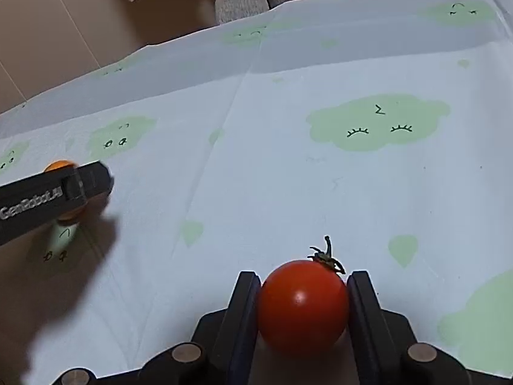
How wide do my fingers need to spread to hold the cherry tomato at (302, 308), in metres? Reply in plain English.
The width across the cherry tomato at (302, 308) works out to 0.030 metres.
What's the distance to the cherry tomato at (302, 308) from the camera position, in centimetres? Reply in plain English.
The estimated depth of the cherry tomato at (302, 308) from the camera is 10.2 centimetres.
